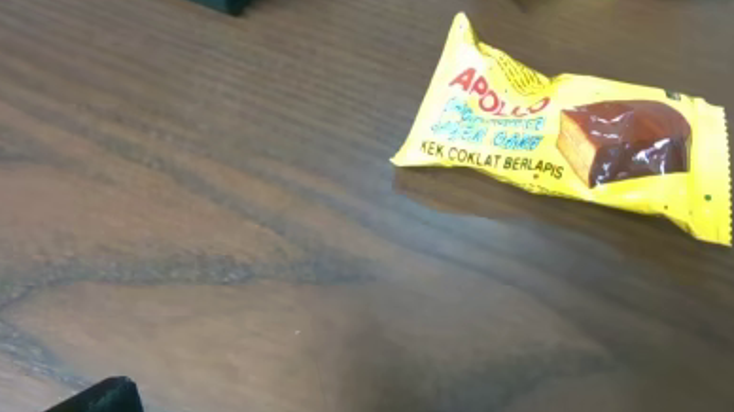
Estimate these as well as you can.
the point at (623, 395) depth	176 millimetres
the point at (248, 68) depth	224 millimetres
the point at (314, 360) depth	178 millimetres
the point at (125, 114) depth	213 millimetres
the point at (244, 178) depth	204 millimetres
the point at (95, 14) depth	231 millimetres
